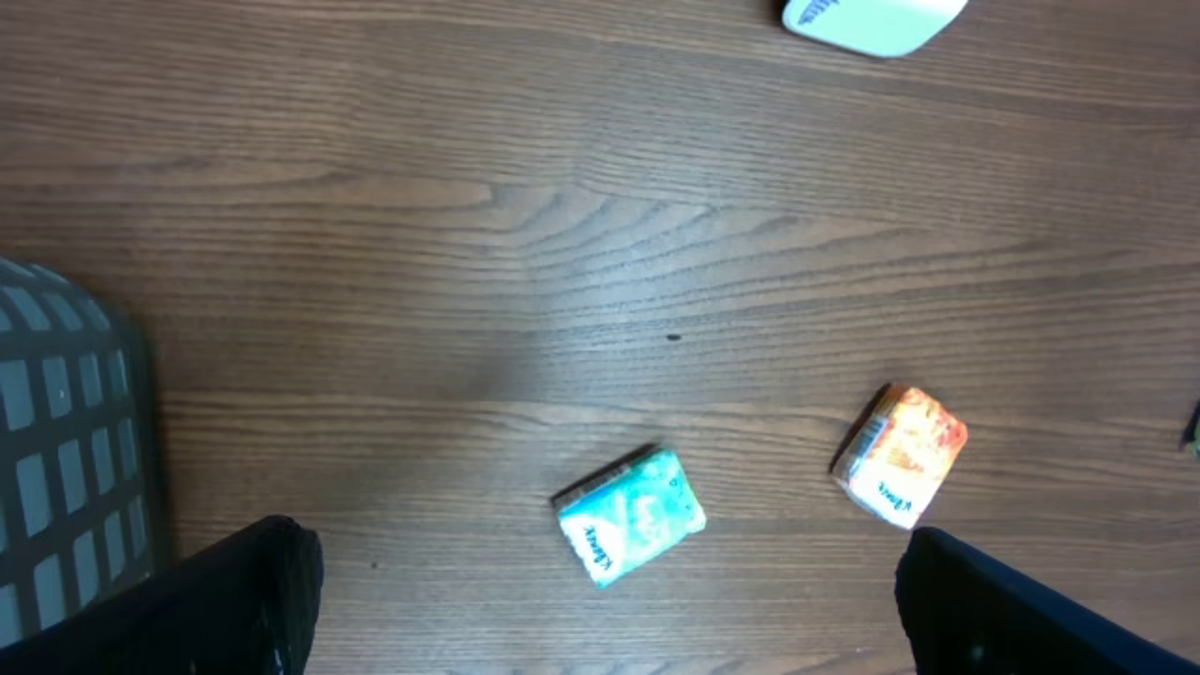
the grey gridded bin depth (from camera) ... 233 mm
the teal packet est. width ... 72 mm
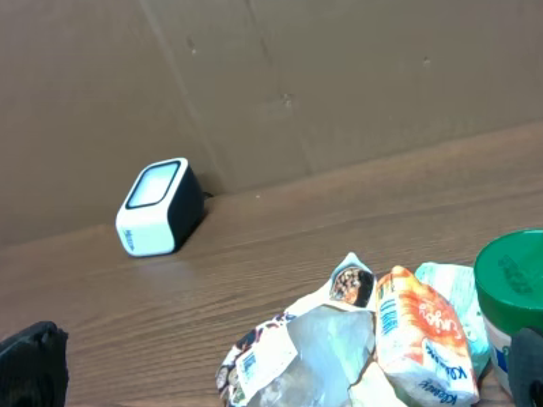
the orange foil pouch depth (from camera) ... 244 mm
